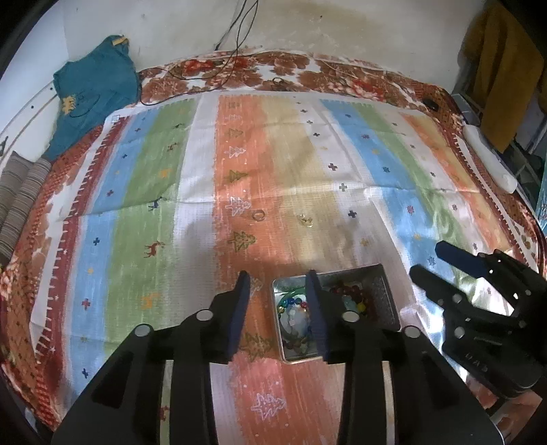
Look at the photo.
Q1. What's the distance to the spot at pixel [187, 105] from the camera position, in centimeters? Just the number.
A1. 49.8

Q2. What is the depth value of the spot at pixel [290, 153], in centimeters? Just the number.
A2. 42.1

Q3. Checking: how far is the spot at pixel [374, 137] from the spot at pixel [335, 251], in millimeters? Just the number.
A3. 387

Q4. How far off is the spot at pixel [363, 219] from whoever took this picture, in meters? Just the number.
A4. 0.348

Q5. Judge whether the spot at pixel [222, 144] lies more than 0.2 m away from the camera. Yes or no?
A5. Yes

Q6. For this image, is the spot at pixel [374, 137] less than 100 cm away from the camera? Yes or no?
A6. Yes

